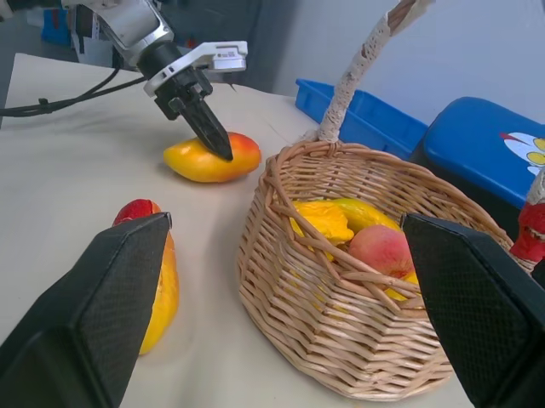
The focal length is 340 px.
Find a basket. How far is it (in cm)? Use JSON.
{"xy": [370, 344], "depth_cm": 20.1}
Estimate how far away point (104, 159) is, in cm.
38.2
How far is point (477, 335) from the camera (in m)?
0.07
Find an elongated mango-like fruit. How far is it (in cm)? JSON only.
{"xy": [190, 159], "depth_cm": 36.2}
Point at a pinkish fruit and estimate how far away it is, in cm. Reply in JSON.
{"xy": [381, 246], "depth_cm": 29.0}
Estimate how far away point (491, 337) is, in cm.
6.3
